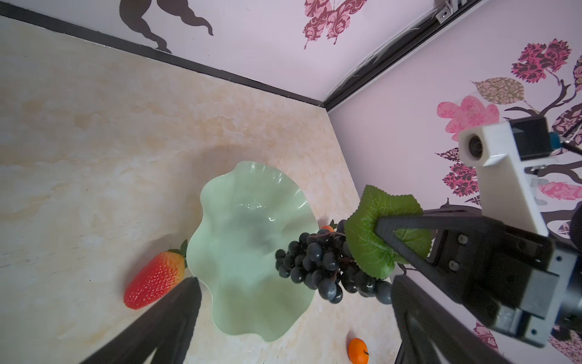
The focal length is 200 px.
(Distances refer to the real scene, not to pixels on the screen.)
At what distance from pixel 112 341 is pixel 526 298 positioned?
0.212m

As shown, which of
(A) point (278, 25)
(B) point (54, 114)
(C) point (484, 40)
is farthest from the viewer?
(C) point (484, 40)

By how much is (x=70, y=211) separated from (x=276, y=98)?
444 mm

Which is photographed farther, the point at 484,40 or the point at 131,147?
the point at 484,40

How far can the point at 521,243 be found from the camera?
0.472ft

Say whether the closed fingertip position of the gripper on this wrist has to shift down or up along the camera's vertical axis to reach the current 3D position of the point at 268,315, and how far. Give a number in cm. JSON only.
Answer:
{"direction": "down", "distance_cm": 13.2}

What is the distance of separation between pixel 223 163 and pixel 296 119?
11.22 inches

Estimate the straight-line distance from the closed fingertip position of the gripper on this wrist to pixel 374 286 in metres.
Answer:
0.149

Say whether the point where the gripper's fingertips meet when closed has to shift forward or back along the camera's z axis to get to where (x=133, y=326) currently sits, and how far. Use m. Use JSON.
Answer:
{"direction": "back", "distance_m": 0.029}

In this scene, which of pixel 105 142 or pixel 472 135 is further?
pixel 105 142

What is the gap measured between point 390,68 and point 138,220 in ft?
2.442

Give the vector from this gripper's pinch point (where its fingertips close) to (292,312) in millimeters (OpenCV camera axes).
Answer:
(-2, 132, 192)

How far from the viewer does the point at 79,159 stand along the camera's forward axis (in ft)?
0.755

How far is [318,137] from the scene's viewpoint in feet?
2.072

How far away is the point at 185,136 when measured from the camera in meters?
0.329

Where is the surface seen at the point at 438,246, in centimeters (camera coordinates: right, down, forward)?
(13.0, 6.2, 18.4)

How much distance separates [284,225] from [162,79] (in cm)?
31.4

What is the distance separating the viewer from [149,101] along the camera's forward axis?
12.12 inches

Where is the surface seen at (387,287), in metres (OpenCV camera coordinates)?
(0.094, 0.108, 0.205)

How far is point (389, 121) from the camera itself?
67.4 centimetres

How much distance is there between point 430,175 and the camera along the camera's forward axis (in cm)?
61.0

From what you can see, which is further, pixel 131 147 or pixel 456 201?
pixel 456 201

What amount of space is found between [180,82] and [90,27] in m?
0.127

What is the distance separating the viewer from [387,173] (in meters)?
0.688

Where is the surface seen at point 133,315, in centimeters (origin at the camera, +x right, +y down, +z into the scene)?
(-17.2, 14.3, 21.8)

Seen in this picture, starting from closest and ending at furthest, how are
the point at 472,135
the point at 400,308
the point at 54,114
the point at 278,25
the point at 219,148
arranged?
1. the point at 400,308
2. the point at 472,135
3. the point at 54,114
4. the point at 219,148
5. the point at 278,25

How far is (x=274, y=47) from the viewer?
0.482 metres
